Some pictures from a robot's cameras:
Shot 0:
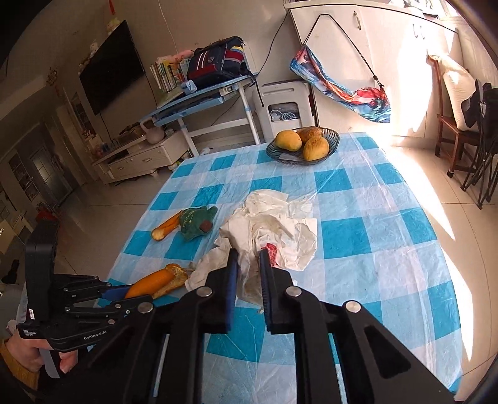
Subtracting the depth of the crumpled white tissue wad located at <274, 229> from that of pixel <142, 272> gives 11.7 cm.
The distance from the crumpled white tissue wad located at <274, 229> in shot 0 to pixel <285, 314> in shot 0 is 7.1 cm.
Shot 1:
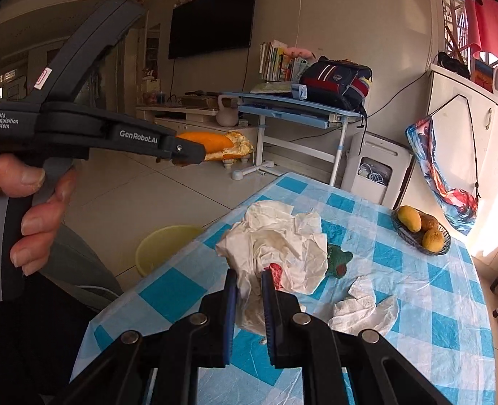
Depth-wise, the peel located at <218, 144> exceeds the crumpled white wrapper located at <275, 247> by 8.4 cm.
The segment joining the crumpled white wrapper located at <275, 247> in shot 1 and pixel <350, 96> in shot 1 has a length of 105.2 cm.
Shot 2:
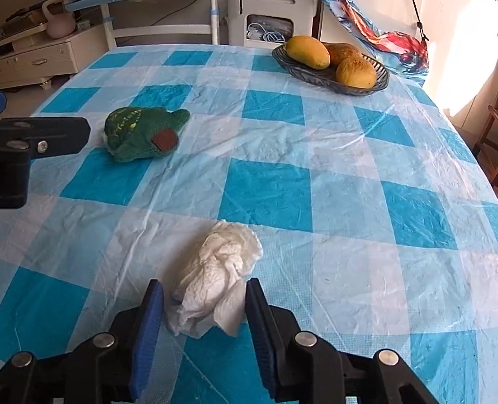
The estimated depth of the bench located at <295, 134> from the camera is 21.7 cm.
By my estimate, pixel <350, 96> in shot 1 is 89.9 cm from the camera.
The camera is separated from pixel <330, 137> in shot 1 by 141.5 cm.
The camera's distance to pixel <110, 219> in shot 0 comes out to 139.4 cm.
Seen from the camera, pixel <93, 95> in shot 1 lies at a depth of 353.0 cm.
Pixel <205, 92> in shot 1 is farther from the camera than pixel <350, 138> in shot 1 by 51.7 cm.
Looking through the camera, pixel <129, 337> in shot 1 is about 5.6 cm away.
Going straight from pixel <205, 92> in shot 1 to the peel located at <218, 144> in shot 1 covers 179.5 cm.
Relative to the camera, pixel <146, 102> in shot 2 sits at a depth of 24.2 cm.
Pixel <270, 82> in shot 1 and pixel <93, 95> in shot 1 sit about 442.5 cm from each other.
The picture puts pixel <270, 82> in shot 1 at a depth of 133.6 cm.
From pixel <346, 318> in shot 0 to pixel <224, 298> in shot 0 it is 4.8 cm.
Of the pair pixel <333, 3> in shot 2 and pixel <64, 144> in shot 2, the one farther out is pixel <333, 3> in shot 2.
